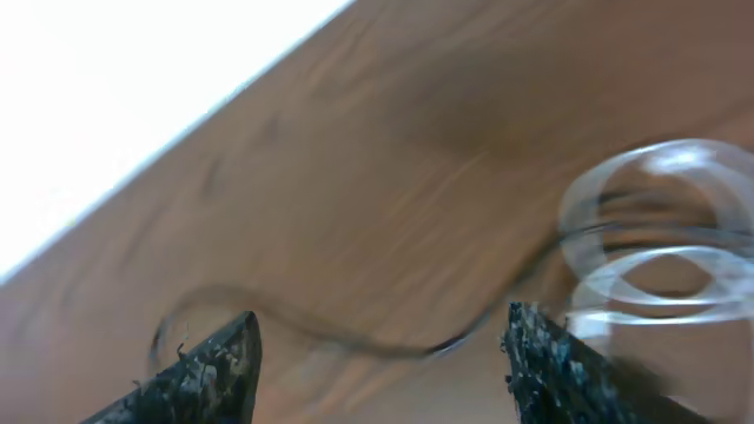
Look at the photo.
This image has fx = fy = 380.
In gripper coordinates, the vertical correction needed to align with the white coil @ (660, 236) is 5.0 cm down.
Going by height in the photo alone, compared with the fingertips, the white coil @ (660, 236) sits higher.
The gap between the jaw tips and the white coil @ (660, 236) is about 25.0 cm.
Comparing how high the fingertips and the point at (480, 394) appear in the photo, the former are higher.
